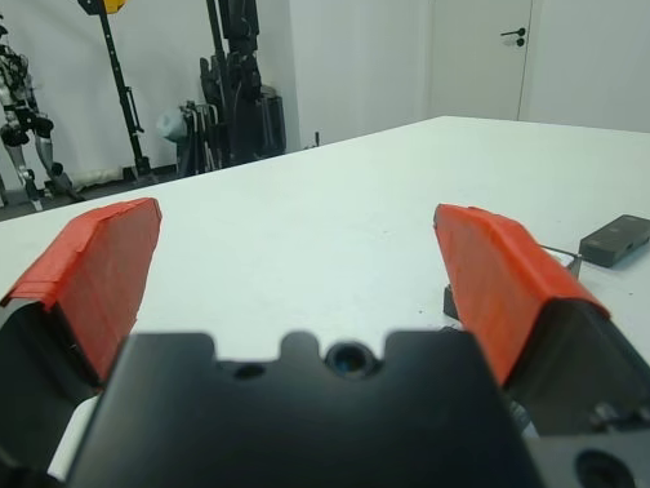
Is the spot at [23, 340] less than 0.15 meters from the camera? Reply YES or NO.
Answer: YES.
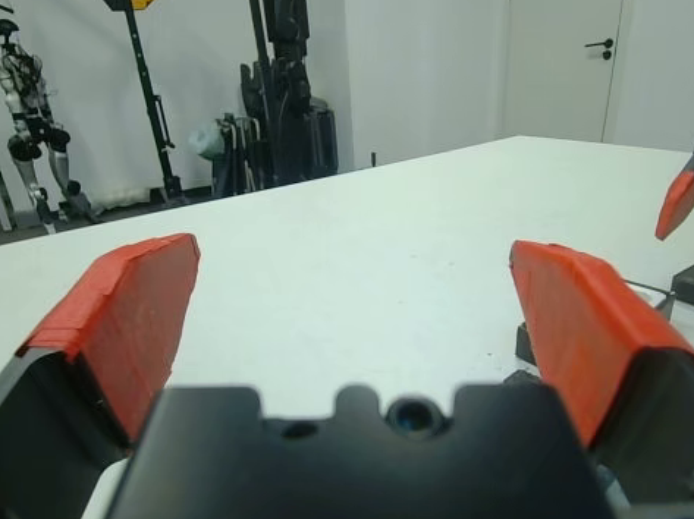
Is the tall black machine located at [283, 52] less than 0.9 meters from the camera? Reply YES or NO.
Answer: NO.
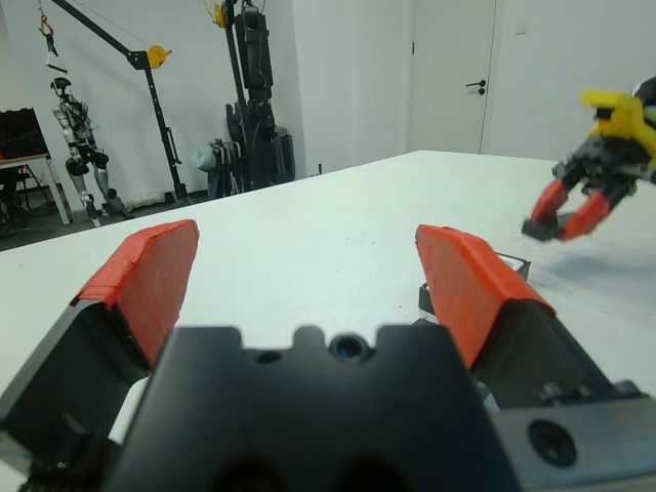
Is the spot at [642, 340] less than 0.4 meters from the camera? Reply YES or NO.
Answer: YES.
